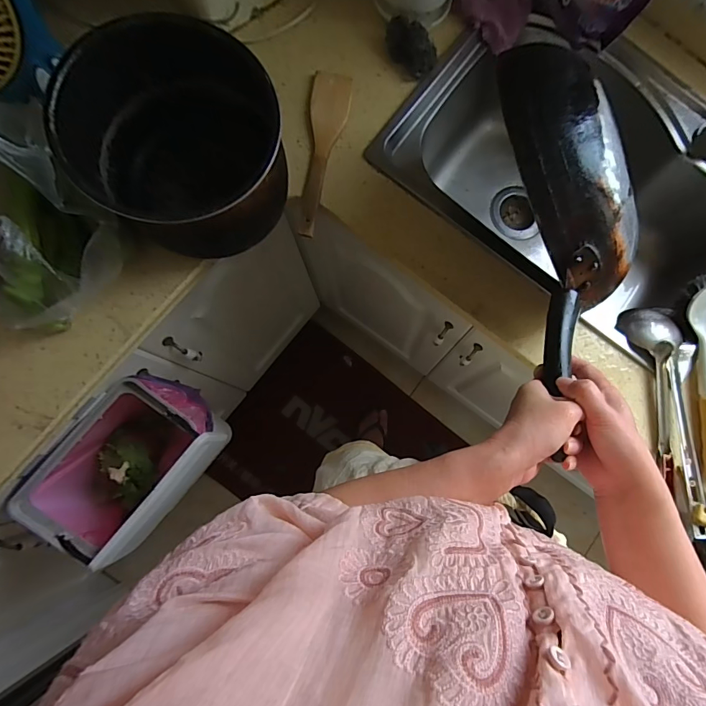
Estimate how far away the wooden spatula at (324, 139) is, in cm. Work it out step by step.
Opposite edges: (332, 73), (310, 238)
Actual size ≈ 23.7 cm
Size in the image = √((332 - 310)² + (238 - 73)²) = 166 px
Focal length ≈ 410 px
Distance = focal length · actual size / size in the image = 410 · 23.7 / 166 = 58.5 cm
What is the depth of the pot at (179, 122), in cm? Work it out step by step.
Opposite edges: (176, 14), (176, 253)
Actual size ≈ 28.9 cm
Size in the image = 253 - 14 = 239 px
Distance = focal length · actual size / size in the image = 410 · 28.9 / 239 = 49.6 cm
